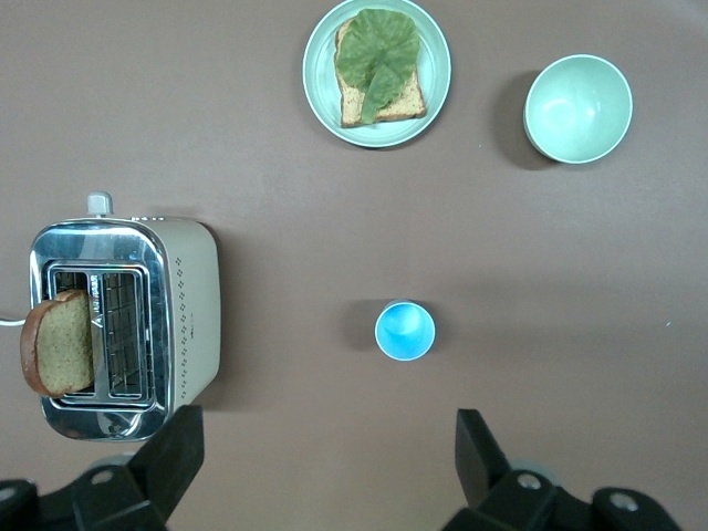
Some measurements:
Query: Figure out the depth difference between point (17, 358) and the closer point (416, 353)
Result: 3.4 inches
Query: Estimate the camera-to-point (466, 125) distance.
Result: 23.7 inches
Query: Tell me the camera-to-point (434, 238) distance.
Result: 24.5 inches
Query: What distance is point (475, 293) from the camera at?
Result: 24.8 inches
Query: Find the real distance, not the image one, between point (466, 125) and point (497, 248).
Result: 7.1 inches
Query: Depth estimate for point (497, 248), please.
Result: 24.4 inches
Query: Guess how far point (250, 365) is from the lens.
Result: 25.6 inches
